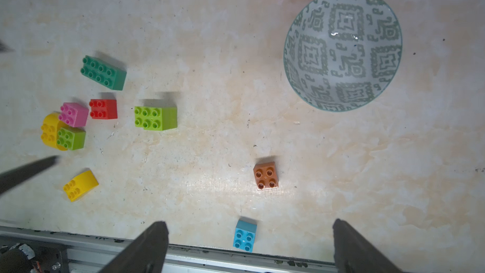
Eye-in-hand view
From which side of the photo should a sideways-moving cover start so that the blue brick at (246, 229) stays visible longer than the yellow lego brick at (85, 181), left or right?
left
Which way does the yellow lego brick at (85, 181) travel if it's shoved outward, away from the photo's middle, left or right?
left
